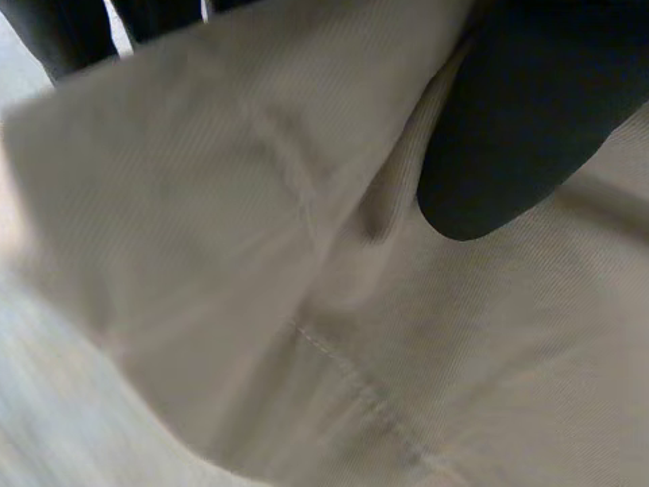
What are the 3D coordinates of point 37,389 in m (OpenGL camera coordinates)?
(-0.325, -0.165, -0.588)

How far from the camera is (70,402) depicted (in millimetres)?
594

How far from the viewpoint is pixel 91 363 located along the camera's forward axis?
591mm

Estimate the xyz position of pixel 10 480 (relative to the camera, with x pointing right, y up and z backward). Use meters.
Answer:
(-0.352, -0.266, -0.578)

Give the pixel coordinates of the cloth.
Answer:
(289, 277)

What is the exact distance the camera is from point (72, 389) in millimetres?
595

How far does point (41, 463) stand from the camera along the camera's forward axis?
0.585 meters

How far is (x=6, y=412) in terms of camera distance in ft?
1.907

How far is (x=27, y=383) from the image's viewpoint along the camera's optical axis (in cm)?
58.7

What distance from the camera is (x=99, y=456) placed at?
1.956ft

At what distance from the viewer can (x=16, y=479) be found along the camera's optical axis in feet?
1.901
